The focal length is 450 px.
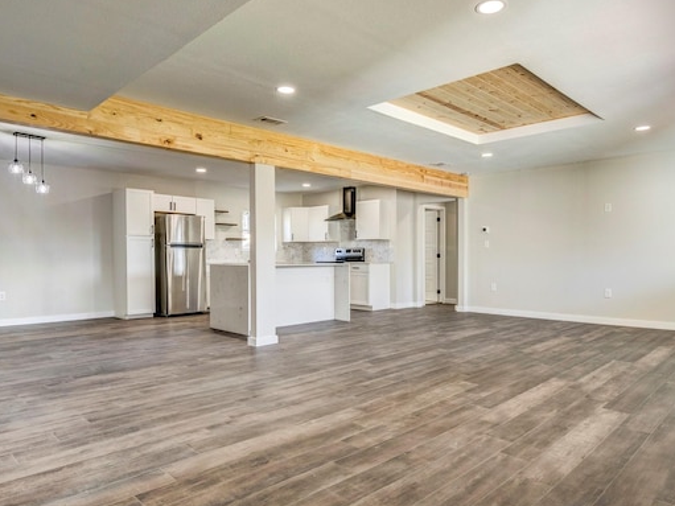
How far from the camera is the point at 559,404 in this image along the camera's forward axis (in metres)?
3.06

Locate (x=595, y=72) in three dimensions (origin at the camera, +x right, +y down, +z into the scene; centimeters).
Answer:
(194, -137, 329)

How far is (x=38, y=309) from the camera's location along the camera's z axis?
7.03 meters

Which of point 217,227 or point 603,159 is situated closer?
point 603,159

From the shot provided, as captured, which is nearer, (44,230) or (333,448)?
(333,448)

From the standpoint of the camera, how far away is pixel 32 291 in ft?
22.8

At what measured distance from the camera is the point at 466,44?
2853 millimetres

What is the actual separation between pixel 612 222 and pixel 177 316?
704 centimetres

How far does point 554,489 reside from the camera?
2.01m

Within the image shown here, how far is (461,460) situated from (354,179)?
4338 millimetres

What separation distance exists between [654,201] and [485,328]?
2924 millimetres

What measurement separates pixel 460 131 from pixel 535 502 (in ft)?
14.3

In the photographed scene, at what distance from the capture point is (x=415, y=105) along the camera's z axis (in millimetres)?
4516

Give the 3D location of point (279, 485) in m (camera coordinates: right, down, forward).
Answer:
(-0.26, 1.06, 2.08)

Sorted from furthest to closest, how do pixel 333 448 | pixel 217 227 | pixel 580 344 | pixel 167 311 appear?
pixel 217 227 → pixel 167 311 → pixel 580 344 → pixel 333 448

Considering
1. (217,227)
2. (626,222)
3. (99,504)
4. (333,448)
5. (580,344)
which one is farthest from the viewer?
(217,227)

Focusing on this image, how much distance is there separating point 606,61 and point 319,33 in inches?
81.5

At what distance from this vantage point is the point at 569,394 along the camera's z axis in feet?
10.8

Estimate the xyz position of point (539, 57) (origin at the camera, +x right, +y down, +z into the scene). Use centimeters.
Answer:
(141, -136, 305)

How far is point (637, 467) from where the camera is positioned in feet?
7.23

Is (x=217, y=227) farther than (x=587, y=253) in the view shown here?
Yes

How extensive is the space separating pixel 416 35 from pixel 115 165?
5828 millimetres

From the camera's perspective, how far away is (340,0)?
2.37 m
